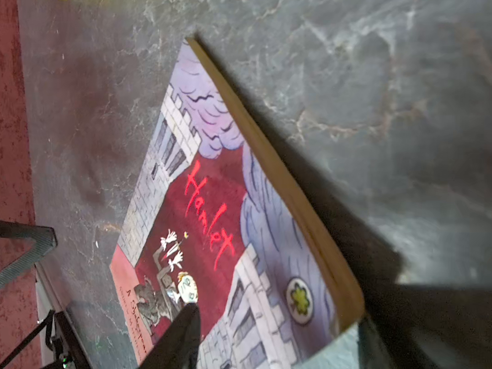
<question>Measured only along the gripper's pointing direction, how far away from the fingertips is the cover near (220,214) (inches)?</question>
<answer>1.7 inches</answer>
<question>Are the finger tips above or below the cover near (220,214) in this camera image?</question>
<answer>below</answer>
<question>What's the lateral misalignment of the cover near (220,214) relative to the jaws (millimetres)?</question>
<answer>left: 21 millimetres</answer>
